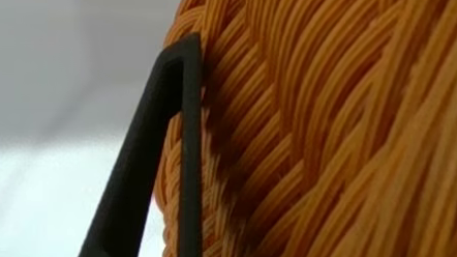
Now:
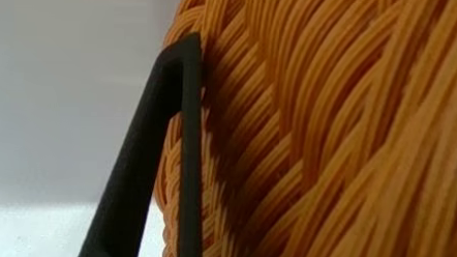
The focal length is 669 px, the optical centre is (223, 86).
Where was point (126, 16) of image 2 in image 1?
out of view
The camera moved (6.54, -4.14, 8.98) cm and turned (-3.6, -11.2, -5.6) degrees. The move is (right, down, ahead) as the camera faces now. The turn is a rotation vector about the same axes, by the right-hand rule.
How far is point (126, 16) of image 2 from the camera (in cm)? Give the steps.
In image 1: out of view, so can't triangulate
Estimated depth ≈ 18.3 cm
